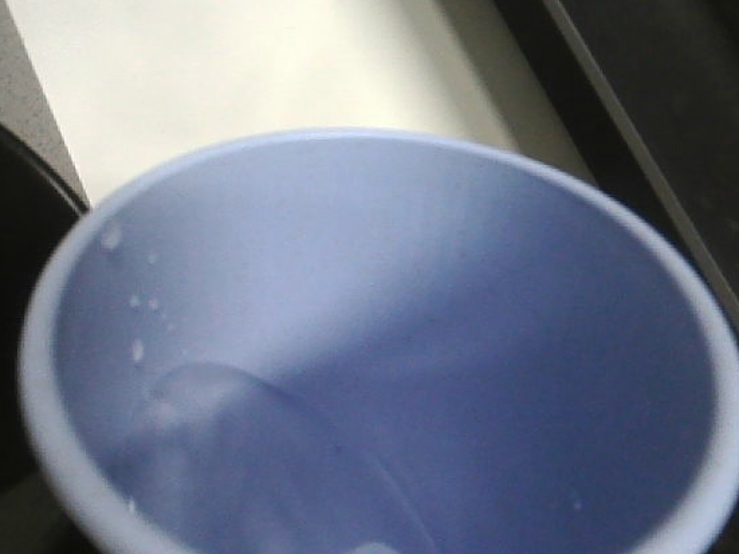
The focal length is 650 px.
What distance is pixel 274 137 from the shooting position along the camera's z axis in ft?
0.40

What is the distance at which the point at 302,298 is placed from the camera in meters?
0.14

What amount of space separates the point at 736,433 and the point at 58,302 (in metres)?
0.09

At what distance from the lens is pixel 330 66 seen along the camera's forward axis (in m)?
0.43

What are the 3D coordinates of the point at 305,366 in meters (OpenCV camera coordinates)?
(-0.014, 0.019, 0.139)

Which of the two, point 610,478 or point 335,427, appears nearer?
point 610,478

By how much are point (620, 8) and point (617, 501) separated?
0.30 meters

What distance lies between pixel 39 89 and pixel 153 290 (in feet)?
1.53

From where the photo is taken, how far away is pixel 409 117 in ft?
1.35

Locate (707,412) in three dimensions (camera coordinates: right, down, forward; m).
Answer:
(0.041, 0.017, 0.082)

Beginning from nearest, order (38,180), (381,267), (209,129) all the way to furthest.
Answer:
(381,267)
(38,180)
(209,129)

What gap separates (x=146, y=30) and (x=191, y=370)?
425 mm

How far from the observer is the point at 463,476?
0.376 feet

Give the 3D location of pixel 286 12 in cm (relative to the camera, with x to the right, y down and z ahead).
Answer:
(-5.6, -17.8, 43.7)

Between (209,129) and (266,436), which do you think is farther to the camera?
(209,129)

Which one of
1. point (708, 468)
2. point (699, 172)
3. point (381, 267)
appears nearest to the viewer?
point (708, 468)

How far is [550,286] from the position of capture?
118mm

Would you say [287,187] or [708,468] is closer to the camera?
[708,468]

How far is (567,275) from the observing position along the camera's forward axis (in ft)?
0.38

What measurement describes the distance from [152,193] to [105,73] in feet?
1.43

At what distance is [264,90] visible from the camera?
444 millimetres

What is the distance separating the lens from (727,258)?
0.32 metres

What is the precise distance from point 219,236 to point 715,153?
282 millimetres
